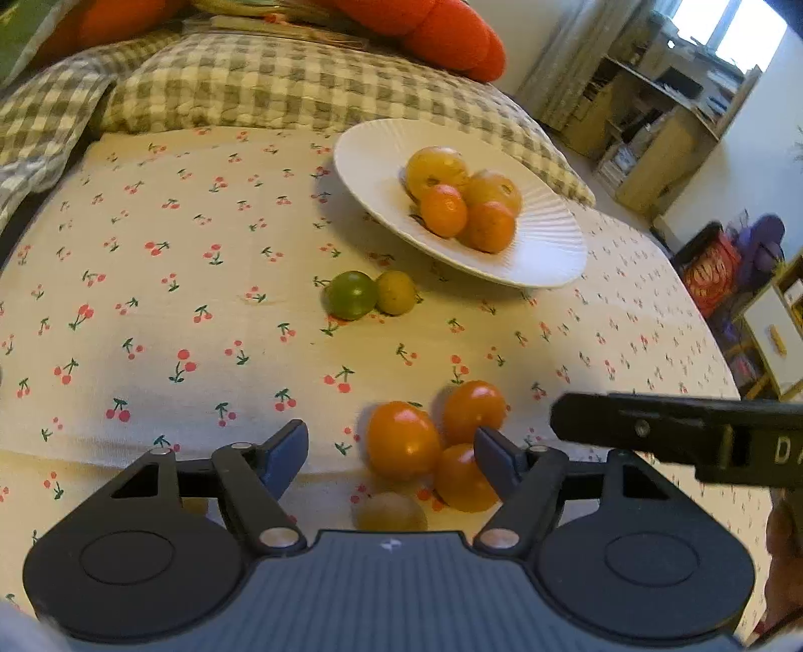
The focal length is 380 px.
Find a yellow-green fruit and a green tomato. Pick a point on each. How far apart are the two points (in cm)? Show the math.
Yellow-green fruit: pixel (397, 288), depth ≈ 21.3 cm
Green tomato: pixel (352, 293), depth ≈ 20.2 cm
Gap in the image plane ≈ 2.5 cm
Depth gap = 21.3 - 20.2 = 1.1 cm
Total distance = sqrt(gap in the image plane^2 + depth gap^2) = sqrt(2.5^2 + 1.1^2) = 2.7 cm
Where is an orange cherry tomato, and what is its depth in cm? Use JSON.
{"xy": [402, 442], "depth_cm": 14.2}
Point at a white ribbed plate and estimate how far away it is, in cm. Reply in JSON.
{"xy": [547, 252], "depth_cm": 27.2}
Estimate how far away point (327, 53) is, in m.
0.318
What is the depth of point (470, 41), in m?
0.364
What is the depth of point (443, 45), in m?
0.360
